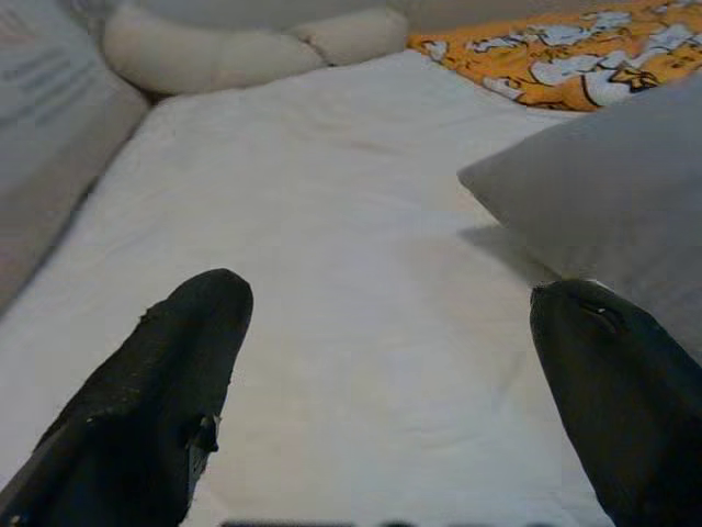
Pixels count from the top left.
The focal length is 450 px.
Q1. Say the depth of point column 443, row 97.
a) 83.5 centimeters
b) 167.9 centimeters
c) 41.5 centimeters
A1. a) 83.5 centimeters

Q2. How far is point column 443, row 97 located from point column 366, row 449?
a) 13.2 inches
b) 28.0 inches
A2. b) 28.0 inches

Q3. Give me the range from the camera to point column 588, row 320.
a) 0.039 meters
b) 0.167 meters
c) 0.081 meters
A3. c) 0.081 meters

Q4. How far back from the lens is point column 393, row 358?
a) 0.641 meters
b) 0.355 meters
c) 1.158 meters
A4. b) 0.355 meters

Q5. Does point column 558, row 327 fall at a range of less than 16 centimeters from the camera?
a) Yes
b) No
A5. a) Yes

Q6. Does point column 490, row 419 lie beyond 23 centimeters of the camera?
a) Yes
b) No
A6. a) Yes

